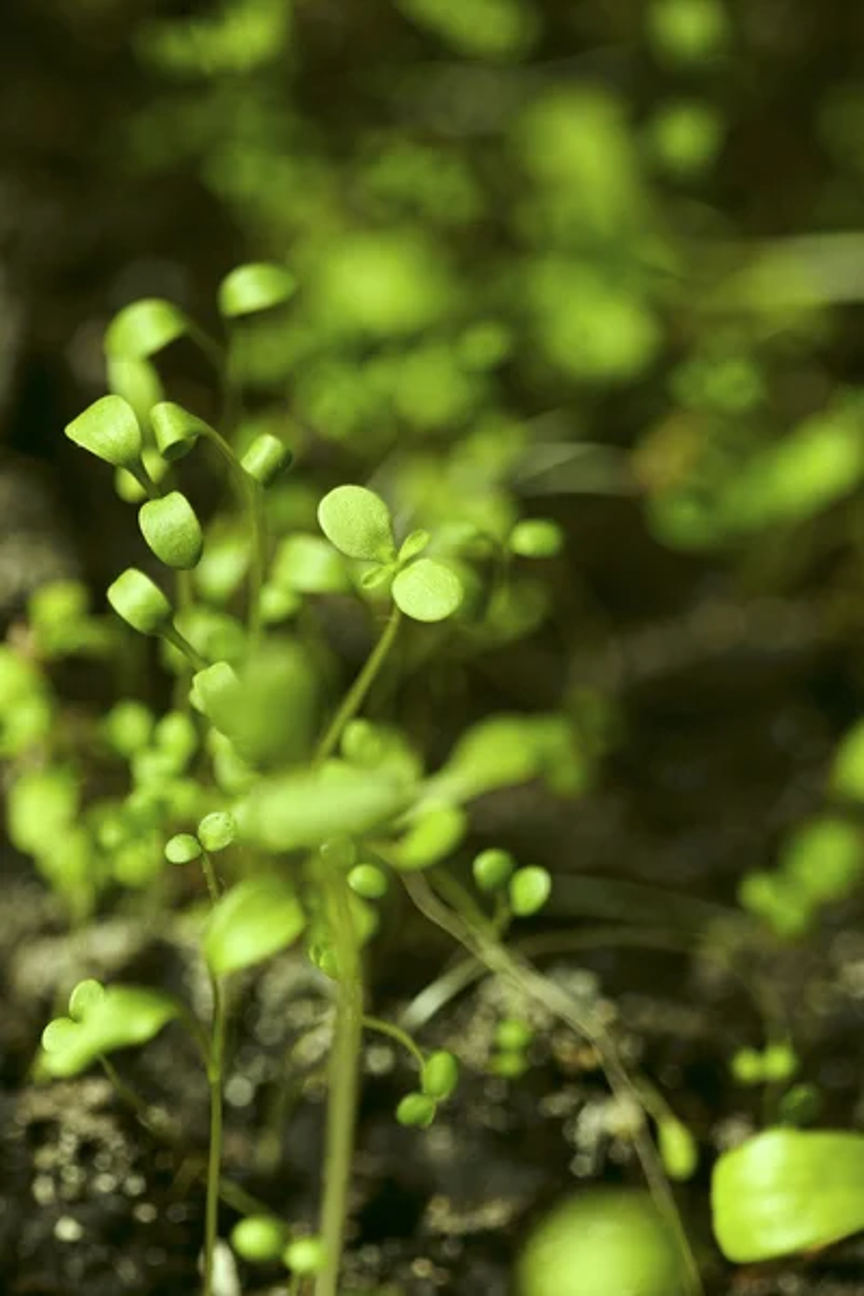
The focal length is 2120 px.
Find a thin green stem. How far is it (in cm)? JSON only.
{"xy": [255, 525], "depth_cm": 13.0}
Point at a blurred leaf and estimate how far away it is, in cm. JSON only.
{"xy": [251, 925], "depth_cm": 12.7}
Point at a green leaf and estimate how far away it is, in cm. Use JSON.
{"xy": [320, 806], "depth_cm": 10.6}
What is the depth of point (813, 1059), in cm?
15.6
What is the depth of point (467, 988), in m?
0.16
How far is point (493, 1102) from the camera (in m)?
0.15
